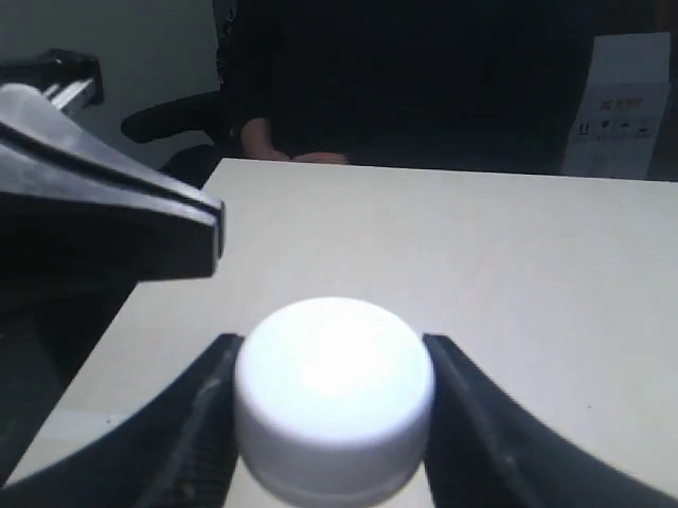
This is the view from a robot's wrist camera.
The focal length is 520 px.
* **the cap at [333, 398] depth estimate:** 9 cm
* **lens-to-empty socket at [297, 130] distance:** Not in view
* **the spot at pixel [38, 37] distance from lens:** 80 cm
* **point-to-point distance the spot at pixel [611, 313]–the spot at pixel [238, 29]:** 70 cm
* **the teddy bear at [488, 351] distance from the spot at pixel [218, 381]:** Not in view
